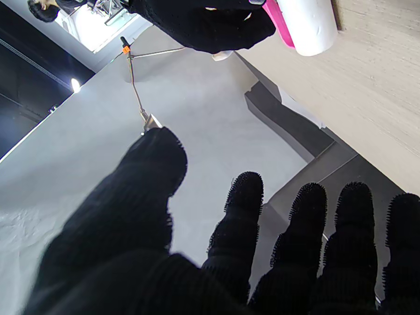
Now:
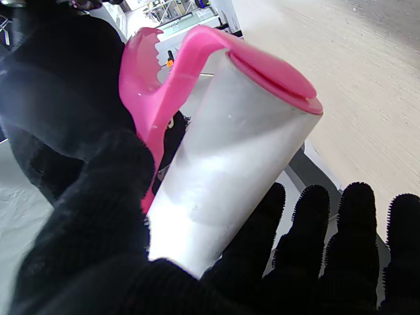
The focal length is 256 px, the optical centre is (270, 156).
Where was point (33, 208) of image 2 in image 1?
[41, 223]
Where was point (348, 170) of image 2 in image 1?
[319, 103]
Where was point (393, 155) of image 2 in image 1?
[347, 68]
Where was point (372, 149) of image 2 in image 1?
[330, 70]
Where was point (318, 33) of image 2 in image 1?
out of view
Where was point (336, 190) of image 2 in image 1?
[318, 129]
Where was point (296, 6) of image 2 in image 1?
out of view
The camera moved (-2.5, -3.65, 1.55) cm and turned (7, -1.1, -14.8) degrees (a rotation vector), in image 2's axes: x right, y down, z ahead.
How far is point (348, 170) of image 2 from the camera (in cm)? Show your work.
Same point in image 1: (319, 103)
Lens distortion: small
Corrected for the turn = (319, 103) rotated by (-7, 1.1, 14.8) degrees = (331, 149)
Shift in y = 149 - 170 = -21 px
Pixels from centre = 149 - 156 = -7 px
Depth = (focal length * move down - pixels from centre * move ahead) / shift = (256 * (-3.65) - (-7) * 1.55) / (-21) = (-934.4 - (-10.85)) / (-21) = -923.55 / (-21) = 44.0 cm
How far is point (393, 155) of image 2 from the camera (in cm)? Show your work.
Same point in image 1: (347, 68)
Lens distortion: small
Corrected for the turn = (347, 68) rotated by (-7, 1.1, 14.8) degrees = (366, 123)
Shift in y = 123 - 155 = -32 px
Pixels from centre = 123 - 156 = -33 px
Depth = (focal length * move down - pixels from centre * move ahead) / shift = (256 * (-3.65) - (-33) * 1.55) / (-32) = (-934.4 - (-51.15)) / (-32) = -883.25 / (-32) = 27.6 cm
